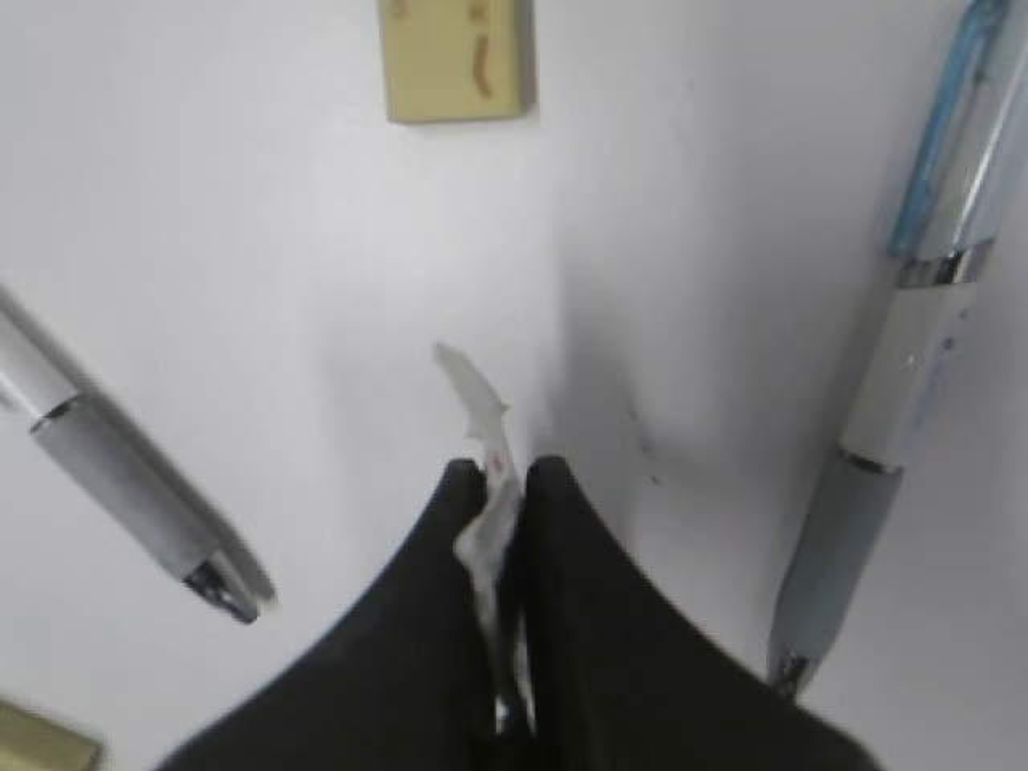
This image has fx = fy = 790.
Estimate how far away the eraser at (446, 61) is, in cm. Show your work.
Actual size: about 2.1 cm
Endpoints: (384, 61), (522, 61)
Size in pixels = 522 - 384 = 138 px
Distance from the camera = focal length * actual size / size in pixels = 790 * 2.1 / 138 = 12.0 cm
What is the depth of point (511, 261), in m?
0.139
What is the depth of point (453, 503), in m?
0.101
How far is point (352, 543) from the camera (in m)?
0.156
